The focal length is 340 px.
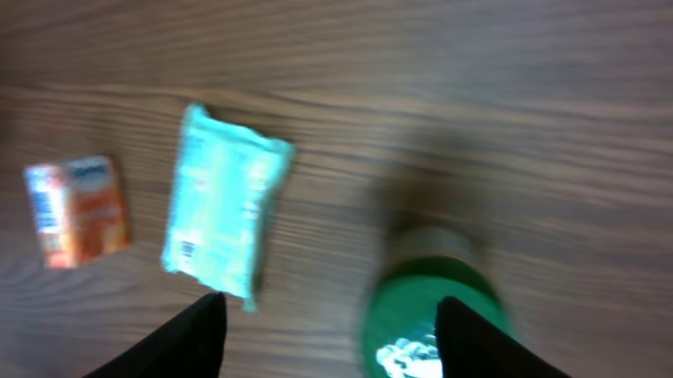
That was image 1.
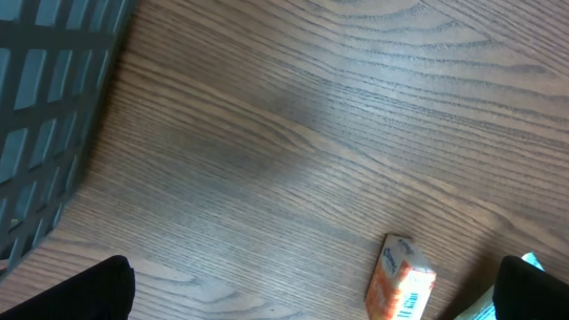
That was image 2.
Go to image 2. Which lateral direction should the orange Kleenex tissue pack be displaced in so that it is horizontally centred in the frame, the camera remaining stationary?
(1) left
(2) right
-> (1)
